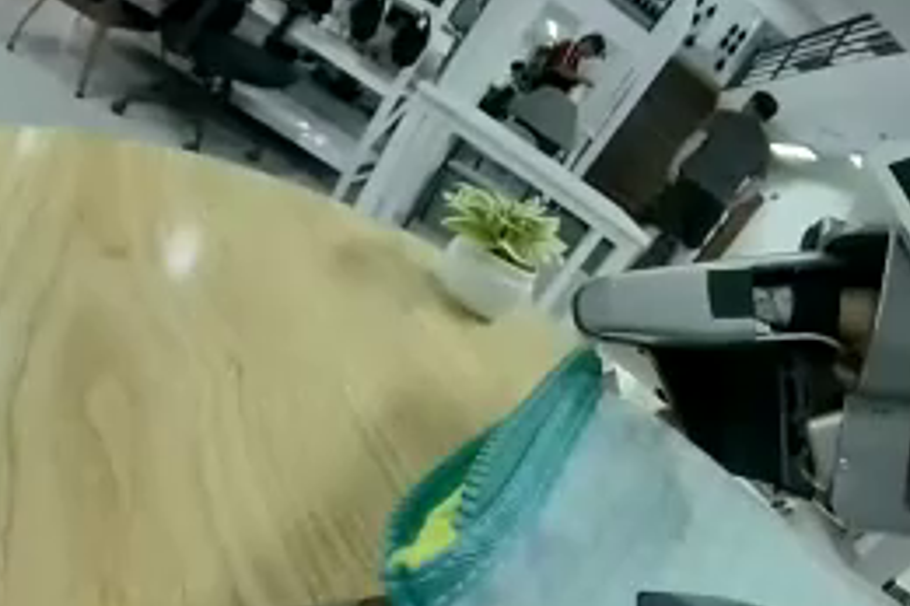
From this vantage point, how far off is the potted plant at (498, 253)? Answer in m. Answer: About 0.313 metres.
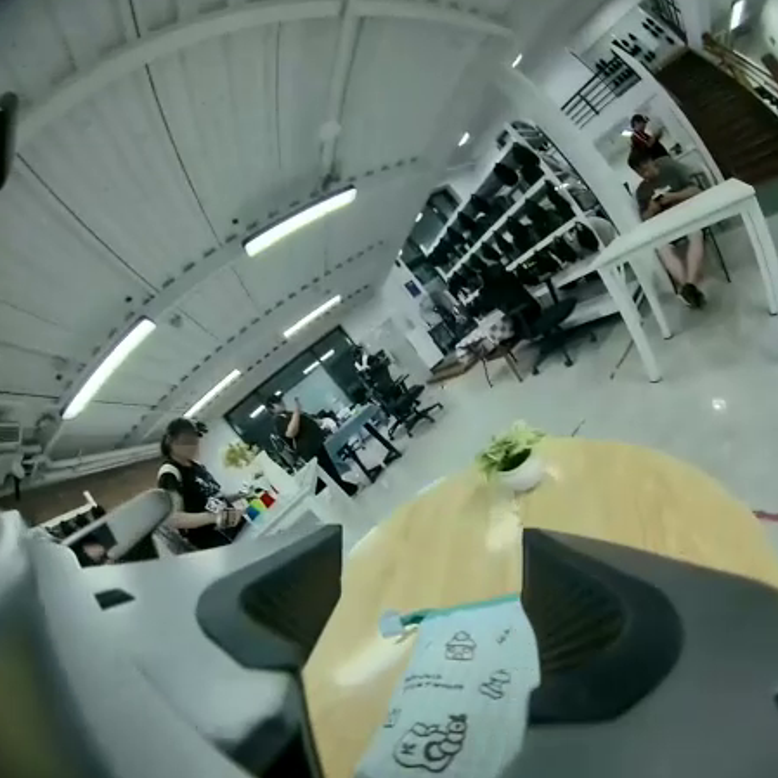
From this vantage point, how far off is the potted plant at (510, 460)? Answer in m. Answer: About 0.300 metres.
